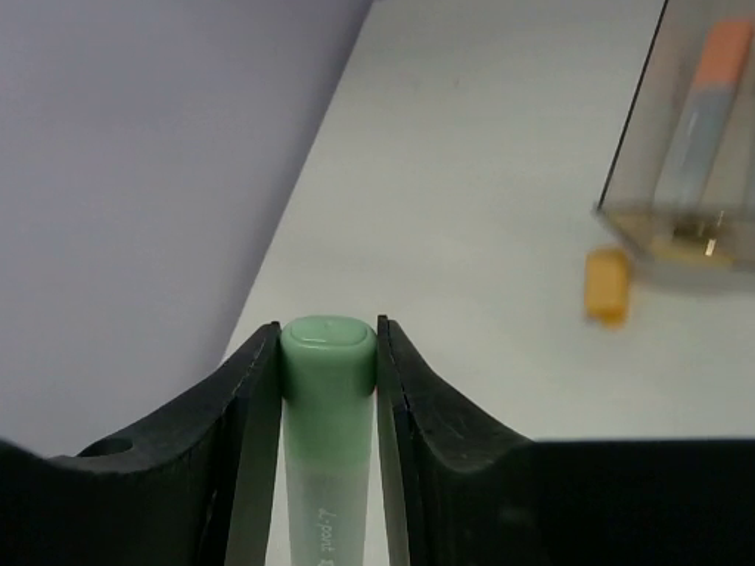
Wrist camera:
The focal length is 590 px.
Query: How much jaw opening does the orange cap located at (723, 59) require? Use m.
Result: Approx. 0.025 m.
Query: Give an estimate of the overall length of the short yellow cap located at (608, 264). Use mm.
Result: Approx. 47 mm.
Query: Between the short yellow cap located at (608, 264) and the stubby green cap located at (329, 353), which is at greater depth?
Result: The short yellow cap.
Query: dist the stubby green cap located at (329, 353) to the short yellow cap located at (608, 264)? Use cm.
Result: Approx. 24.9 cm.
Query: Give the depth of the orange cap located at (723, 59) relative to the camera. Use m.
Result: Approx. 0.332 m.
